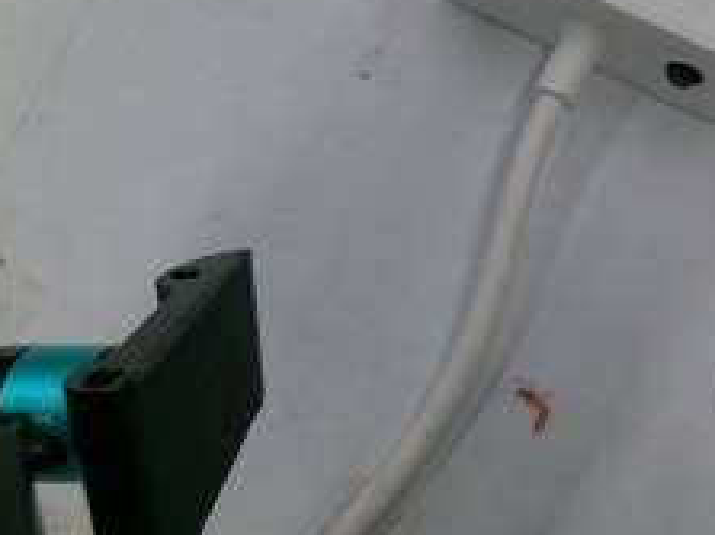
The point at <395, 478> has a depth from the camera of 6.4 inches.
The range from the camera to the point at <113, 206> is 7.4 inches.
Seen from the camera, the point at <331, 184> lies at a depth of 7.0 inches.
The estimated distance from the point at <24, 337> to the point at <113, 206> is 1.6 inches.
